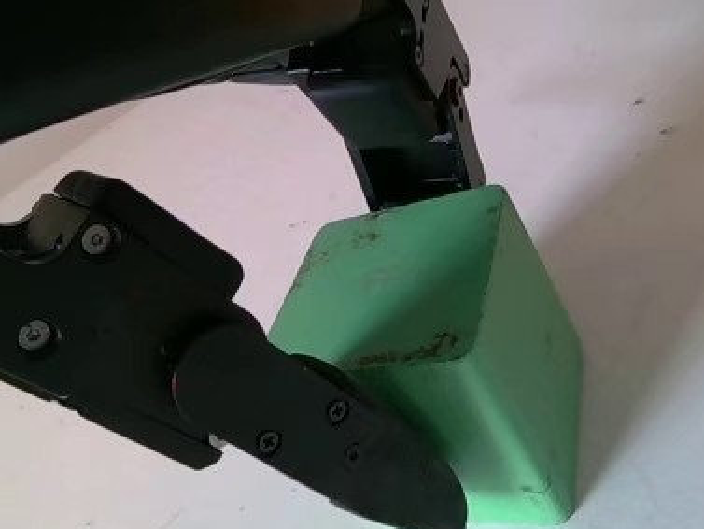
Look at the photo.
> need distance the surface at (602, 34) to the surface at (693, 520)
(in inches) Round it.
about 7 inches
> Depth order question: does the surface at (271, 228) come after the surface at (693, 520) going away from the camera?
yes
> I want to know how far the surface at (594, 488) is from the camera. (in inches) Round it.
about 6 inches
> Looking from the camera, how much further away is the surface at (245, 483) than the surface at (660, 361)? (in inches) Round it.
about 1 inch
